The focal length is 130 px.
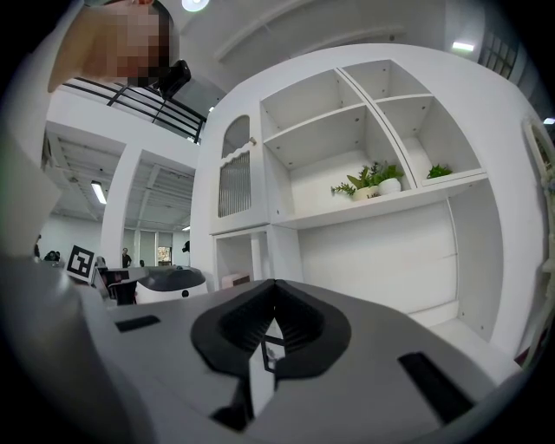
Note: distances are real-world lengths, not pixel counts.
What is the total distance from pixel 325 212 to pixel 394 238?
14.99 inches

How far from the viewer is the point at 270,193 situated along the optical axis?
1.397 feet

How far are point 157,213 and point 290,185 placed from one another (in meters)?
5.06

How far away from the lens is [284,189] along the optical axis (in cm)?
54.2

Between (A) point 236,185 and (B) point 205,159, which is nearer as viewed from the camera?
(A) point 236,185

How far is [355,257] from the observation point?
498 mm

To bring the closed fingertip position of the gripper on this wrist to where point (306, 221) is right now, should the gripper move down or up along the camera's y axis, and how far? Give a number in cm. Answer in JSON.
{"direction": "up", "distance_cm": 4.3}

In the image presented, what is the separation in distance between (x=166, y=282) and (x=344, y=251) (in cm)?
101.1

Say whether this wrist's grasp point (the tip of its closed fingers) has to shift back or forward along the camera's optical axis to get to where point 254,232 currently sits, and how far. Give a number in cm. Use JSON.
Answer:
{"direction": "forward", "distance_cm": 31.7}

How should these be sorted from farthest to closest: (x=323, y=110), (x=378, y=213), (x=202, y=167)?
(x=202, y=167) > (x=323, y=110) > (x=378, y=213)

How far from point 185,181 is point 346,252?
9.333ft

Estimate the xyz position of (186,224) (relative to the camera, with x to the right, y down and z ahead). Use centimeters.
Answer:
(-366.8, 23.8, 474.0)

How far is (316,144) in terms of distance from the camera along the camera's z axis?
1.588 ft

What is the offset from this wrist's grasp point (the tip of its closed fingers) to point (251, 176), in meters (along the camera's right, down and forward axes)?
(-0.079, -0.199, 0.332)

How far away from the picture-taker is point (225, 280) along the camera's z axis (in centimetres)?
44.6

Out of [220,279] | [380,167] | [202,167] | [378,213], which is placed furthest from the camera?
[202,167]

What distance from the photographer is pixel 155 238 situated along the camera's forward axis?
4.73 m

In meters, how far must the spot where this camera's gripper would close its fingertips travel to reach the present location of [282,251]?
0.32

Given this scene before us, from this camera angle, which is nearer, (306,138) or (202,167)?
(306,138)

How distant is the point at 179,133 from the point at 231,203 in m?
2.35

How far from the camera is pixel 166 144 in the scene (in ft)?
4.22

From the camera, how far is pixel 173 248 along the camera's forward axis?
5.10m

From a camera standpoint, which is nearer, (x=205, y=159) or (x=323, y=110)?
(x=323, y=110)

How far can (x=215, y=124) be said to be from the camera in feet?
5.18

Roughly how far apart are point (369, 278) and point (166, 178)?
3057mm

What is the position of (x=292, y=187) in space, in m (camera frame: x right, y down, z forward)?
(0.081, -0.155, 0.648)

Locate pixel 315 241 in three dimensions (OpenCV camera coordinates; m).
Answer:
(0.183, 0.110, 0.602)
